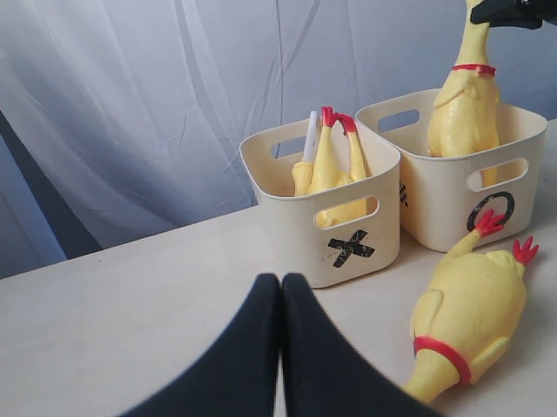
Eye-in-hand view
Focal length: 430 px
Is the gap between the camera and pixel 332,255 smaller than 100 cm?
Yep
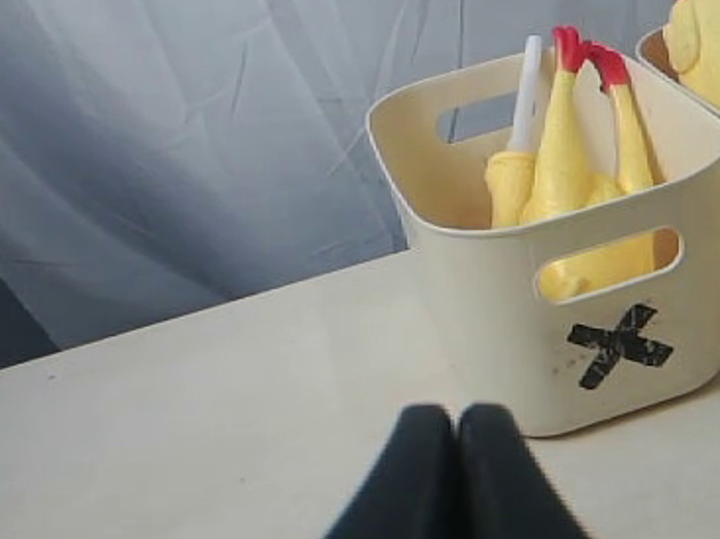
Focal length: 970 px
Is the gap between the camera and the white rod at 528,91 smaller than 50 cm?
Nope
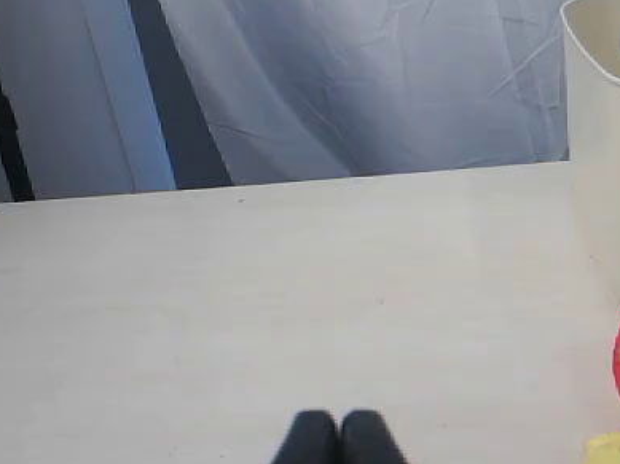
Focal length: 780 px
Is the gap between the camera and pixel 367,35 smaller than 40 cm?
Nope
